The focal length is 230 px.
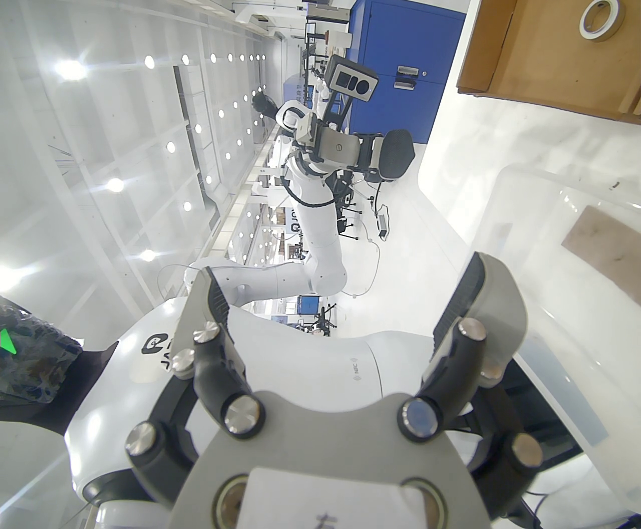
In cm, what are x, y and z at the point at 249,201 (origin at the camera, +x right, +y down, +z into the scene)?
(-204.7, -104.2, 507.0)

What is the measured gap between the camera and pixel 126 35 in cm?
290.5

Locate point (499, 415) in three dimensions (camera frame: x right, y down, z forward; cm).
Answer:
(5.0, 5.2, 6.9)

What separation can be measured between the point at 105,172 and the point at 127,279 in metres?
1.434

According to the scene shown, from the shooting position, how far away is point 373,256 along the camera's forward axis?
2.887 meters

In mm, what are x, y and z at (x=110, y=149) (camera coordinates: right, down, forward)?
(-2909, -1243, 2835)

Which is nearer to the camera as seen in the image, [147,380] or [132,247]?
[147,380]

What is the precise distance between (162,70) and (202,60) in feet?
3.570

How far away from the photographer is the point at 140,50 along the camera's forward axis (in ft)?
10.247

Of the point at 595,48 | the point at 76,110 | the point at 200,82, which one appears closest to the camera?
the point at 595,48

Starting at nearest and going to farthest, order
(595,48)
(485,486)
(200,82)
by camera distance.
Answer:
(485,486)
(595,48)
(200,82)

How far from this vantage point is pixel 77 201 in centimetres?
251.9

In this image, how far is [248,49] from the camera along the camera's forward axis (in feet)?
17.233

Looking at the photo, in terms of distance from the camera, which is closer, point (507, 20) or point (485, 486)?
point (485, 486)

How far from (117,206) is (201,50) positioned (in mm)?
3396

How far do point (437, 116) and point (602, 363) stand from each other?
59.1 centimetres

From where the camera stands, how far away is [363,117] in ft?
3.878

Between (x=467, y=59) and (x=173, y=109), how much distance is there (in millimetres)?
4949

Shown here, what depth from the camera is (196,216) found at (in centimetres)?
441.8

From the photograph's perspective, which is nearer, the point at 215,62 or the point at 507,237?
the point at 507,237

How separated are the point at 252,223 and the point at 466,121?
5.088m

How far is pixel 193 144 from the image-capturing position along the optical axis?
4364 millimetres

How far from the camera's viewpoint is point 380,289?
263.6 centimetres
